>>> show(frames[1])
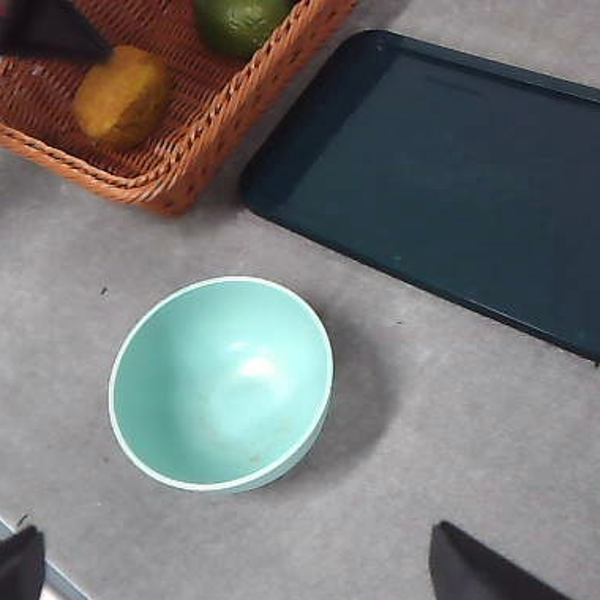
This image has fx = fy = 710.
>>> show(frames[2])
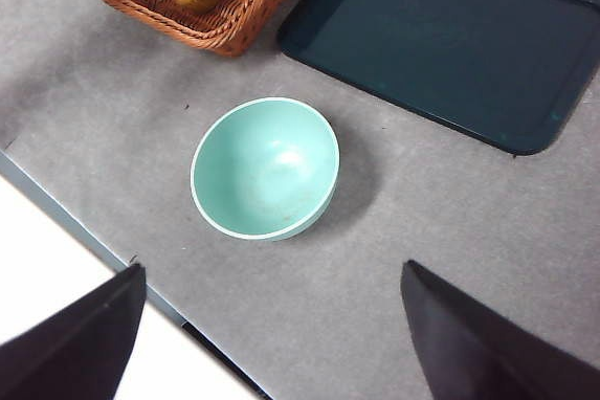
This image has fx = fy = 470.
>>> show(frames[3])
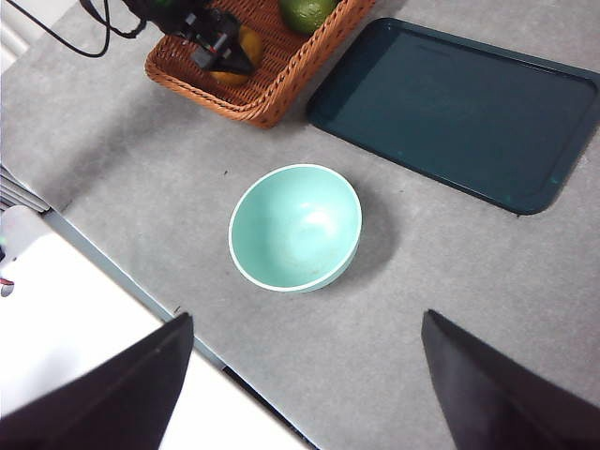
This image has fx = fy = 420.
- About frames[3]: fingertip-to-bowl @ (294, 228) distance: 11.7 in
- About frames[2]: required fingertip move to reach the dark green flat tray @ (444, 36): 6.1 in right / 1.0 in up / 13.2 in forward
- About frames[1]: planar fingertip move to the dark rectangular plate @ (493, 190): 6.0 in right / 0.9 in up
